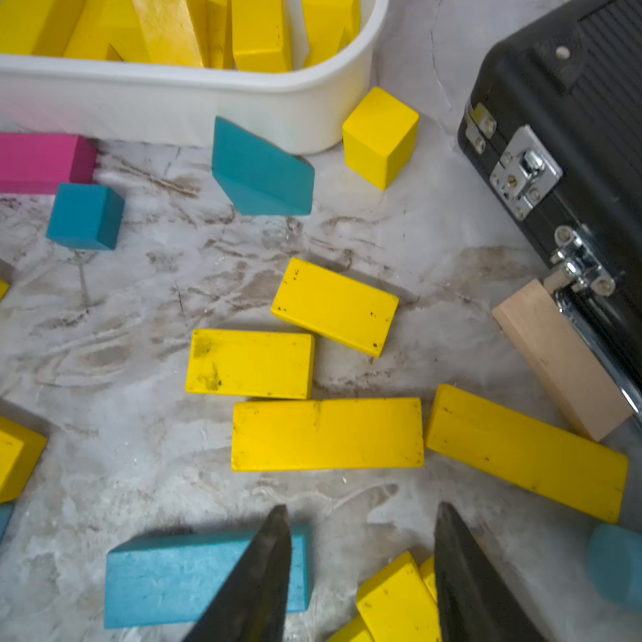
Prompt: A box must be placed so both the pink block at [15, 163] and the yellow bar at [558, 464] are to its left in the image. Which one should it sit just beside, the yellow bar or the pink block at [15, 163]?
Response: the yellow bar

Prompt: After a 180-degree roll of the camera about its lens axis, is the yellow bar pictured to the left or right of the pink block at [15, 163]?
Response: left

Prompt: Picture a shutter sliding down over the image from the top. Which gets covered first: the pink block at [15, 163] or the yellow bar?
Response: the pink block

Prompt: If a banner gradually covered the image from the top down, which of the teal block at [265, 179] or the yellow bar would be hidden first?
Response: the teal block

